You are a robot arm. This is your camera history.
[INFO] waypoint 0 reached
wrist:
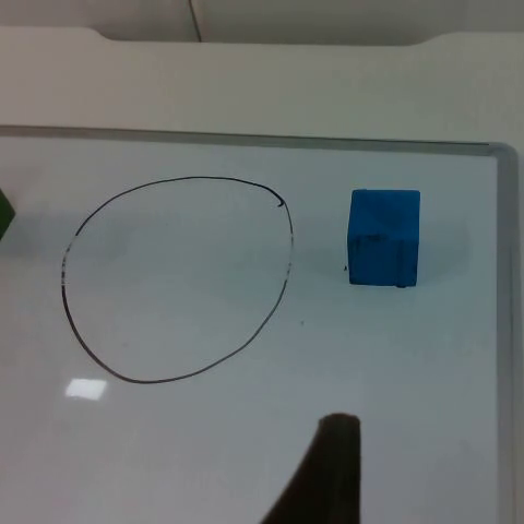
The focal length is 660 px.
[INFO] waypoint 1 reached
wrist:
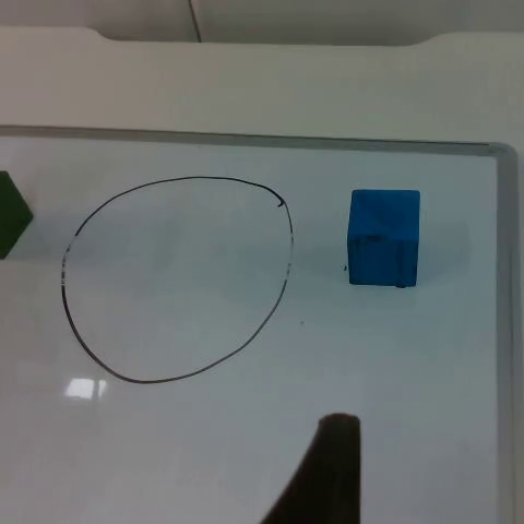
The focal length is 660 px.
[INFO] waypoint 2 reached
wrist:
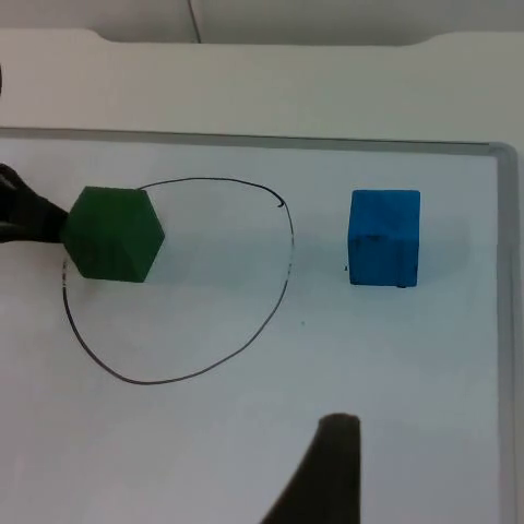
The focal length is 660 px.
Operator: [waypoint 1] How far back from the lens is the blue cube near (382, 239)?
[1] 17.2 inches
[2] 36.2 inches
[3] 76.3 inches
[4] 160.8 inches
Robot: 1
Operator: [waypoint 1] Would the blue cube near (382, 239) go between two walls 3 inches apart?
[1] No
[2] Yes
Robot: 2
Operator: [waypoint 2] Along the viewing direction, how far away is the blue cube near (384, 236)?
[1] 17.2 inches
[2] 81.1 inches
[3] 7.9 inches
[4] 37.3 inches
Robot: 1
